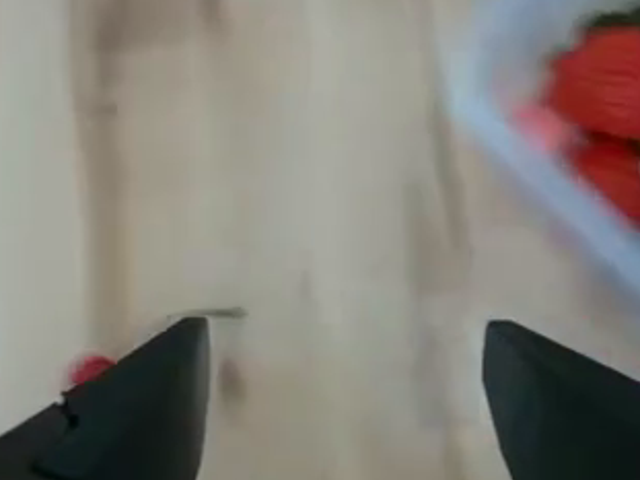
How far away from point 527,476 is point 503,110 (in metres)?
0.154

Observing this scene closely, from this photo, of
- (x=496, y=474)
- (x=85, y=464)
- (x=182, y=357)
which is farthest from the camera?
(x=496, y=474)

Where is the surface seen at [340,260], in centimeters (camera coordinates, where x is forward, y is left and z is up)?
(21.5, -0.6, -0.7)

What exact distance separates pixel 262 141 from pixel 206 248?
41 mm

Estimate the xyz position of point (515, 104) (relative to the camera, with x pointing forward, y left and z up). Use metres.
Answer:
(0.224, -0.064, 0.045)

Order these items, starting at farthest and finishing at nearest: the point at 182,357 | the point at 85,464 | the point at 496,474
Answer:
the point at 496,474, the point at 182,357, the point at 85,464

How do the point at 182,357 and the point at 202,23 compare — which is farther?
the point at 202,23

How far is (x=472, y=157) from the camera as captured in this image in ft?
0.723

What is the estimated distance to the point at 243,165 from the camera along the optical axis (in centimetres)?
22.5

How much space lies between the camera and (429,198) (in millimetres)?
218

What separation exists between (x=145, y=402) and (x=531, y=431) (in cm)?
5.1

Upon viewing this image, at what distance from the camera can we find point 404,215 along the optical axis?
0.712 ft

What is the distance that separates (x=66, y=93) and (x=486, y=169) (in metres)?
0.150

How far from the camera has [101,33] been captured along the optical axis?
242mm

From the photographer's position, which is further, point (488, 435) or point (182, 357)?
point (488, 435)

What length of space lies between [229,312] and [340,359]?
0.126ft

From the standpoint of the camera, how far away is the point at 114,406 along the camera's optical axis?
72 millimetres

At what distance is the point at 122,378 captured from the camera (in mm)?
80

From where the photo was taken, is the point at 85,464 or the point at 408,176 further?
the point at 408,176

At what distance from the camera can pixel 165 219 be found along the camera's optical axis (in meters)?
0.222

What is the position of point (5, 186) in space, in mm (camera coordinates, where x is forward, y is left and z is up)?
(229, 111, 19)

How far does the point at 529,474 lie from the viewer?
92 mm

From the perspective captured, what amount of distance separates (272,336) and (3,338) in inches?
3.54
